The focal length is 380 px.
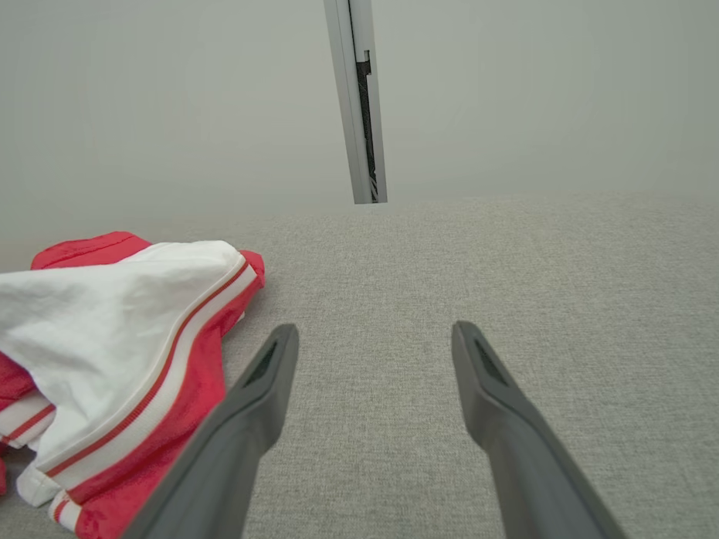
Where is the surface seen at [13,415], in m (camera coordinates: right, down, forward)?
(-0.165, 0.069, 0.176)

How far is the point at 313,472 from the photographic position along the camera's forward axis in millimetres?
169

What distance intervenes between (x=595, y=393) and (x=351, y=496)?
132mm

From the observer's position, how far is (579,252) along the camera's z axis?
299 millimetres

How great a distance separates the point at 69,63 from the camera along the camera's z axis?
68.1 cm

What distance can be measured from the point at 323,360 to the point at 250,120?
0.60 meters

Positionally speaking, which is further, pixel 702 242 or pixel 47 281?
pixel 702 242

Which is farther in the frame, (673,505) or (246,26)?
(246,26)

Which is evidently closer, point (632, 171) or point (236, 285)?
point (236, 285)

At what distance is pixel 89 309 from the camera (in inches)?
6.90

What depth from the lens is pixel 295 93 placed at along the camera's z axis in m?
0.67

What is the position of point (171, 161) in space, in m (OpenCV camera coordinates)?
(-0.356, -0.204, 0.750)

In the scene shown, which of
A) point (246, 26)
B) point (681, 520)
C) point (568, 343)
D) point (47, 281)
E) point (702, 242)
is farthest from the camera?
point (246, 26)

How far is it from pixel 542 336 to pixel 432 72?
1.818 ft

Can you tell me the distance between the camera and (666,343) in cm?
20.9

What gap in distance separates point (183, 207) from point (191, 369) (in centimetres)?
67.9

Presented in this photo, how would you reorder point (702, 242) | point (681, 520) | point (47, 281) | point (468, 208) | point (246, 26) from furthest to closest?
point (246, 26) → point (468, 208) → point (702, 242) → point (47, 281) → point (681, 520)

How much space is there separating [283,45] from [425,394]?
63.4cm

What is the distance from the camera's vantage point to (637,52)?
59.6 centimetres

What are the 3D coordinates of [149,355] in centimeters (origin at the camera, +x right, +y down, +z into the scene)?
(-9.9, 4.0, 17.9)

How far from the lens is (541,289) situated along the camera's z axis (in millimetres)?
260

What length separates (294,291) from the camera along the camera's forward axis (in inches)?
11.36

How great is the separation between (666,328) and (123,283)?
0.30 meters
